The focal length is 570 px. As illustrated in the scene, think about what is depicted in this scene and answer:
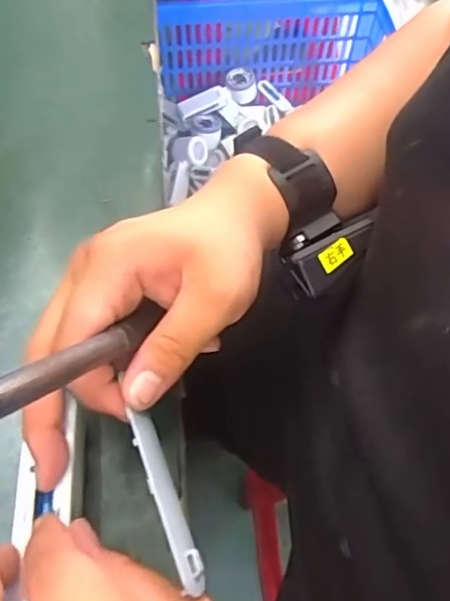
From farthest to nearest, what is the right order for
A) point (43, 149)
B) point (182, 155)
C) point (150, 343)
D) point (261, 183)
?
point (182, 155), point (43, 149), point (261, 183), point (150, 343)

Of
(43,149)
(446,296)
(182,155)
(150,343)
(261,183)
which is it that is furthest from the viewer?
(182,155)

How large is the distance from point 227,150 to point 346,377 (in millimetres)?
833

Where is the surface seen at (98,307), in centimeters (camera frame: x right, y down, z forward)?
(-5.5, 0.1, 26.6)

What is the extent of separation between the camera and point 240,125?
109.5 cm

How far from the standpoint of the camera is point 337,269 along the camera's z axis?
1.125ft

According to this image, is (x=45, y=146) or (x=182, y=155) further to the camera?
(x=182, y=155)

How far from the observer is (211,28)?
3.282 feet

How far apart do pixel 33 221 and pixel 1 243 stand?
2.3 centimetres

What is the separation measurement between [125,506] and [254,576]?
70.7cm

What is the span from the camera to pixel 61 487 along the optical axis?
28.1cm

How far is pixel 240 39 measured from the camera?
103.9cm

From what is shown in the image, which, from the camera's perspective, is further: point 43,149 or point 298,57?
point 298,57

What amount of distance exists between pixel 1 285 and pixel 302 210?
0.19 m

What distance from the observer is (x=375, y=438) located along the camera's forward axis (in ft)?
1.01

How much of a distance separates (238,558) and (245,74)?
84.1 centimetres

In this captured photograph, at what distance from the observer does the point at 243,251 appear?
29.3cm

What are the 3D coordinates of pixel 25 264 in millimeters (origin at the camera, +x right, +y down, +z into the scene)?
(-122, -26, 366)

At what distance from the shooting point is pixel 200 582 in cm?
25.4

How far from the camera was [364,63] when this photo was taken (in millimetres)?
382

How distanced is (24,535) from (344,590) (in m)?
0.18

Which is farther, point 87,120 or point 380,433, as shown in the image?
point 87,120

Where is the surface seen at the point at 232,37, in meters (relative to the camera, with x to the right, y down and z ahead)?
(0.015, -0.510, 1.032)
